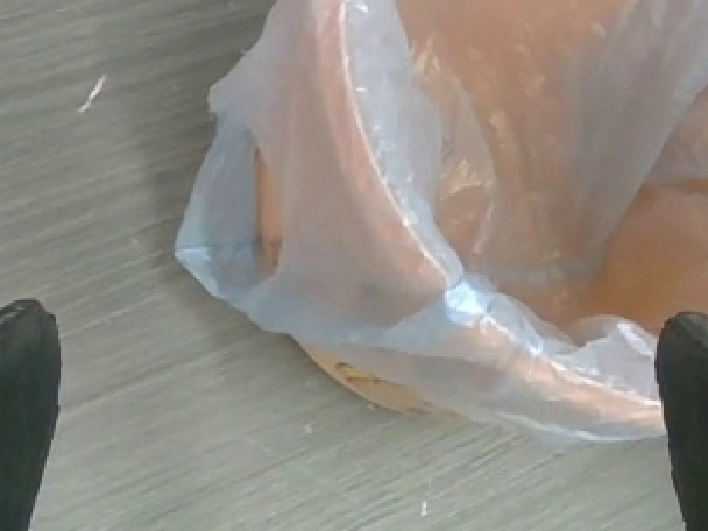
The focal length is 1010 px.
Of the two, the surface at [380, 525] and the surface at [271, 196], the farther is the surface at [380, 525].
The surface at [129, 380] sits 0.494 meters from the camera.
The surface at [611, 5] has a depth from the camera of 0.455 meters.
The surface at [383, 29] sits 0.299 meters from the camera.
